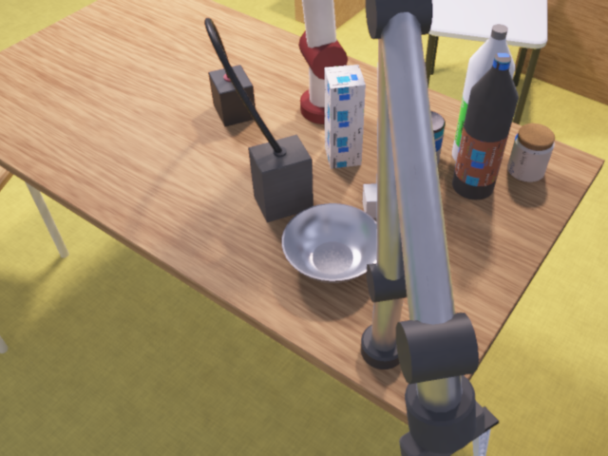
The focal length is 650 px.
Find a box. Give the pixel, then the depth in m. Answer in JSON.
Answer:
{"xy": [344, 115], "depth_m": 1.279}

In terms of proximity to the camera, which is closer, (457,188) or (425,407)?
(425,407)

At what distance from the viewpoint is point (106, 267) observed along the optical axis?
2.21 metres

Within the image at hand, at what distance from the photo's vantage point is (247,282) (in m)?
1.19

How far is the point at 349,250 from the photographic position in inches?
48.16

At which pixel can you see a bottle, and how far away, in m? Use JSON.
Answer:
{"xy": [485, 131], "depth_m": 1.176}

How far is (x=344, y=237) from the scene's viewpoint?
1.24 metres

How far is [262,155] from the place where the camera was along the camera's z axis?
1.21 meters

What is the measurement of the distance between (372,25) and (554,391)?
1.50 meters

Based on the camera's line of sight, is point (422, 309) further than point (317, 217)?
No

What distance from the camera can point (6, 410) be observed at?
187.4 centimetres

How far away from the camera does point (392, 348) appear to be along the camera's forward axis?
3.408 feet

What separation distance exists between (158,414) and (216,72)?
0.98m

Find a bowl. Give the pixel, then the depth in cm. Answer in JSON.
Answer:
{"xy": [331, 242], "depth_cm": 123.7}

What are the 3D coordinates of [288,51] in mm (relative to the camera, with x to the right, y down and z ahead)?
(-40, -458, 1681)

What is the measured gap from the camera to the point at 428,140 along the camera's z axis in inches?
25.10

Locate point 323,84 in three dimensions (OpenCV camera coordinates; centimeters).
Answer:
(4.3, -31.7, 142.1)

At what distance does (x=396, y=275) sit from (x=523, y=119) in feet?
6.64

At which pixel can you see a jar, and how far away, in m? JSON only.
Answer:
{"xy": [531, 152], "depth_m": 1.277}

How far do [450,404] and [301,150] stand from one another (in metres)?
0.70
